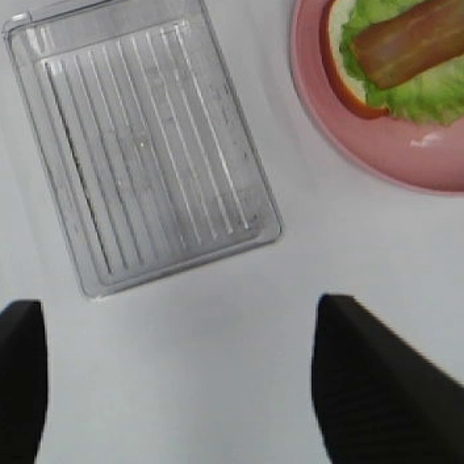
> How far do I need to slide sideways to line up with the green lettuce leaf, in centimetres?
19.5 cm to the right
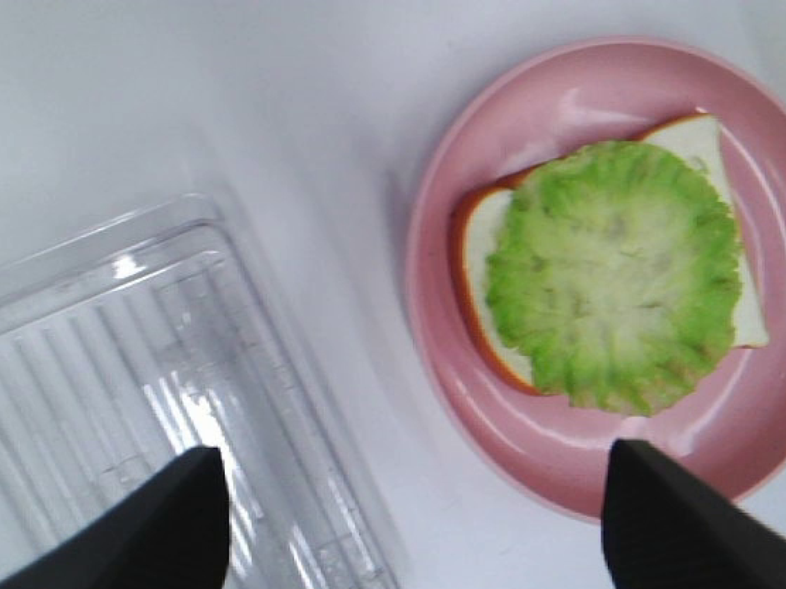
> How far do I need to slide sideways to line up with the pink plate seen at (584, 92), in centimetres?
7.9 cm to the right
